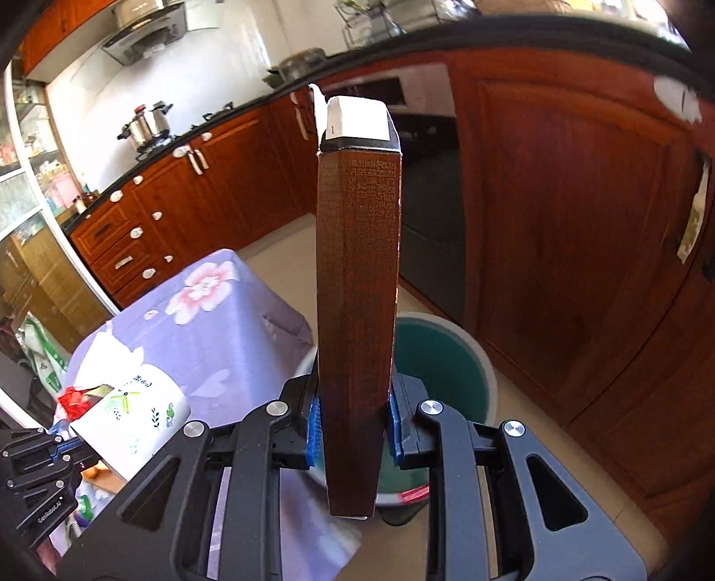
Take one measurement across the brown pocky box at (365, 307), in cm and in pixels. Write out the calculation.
Physical size ≈ 2.2 cm
Endpoints: (317, 306), (396, 308)
Size in the image = √((396 − 317)² + (308 − 306)²) = 79 px
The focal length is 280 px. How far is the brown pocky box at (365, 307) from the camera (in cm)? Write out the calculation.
Depth = focal length × physical size ÷ size in the image = 280 × 2.2 ÷ 79 = 7.8 cm
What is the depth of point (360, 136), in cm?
6.5
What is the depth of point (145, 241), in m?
1.078
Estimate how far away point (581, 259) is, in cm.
27.2
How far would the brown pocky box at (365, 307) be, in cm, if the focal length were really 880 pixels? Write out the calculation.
Depth = focal length × physical size ÷ size in the image = 880 × 2.2 ÷ 79 = 24.5 cm
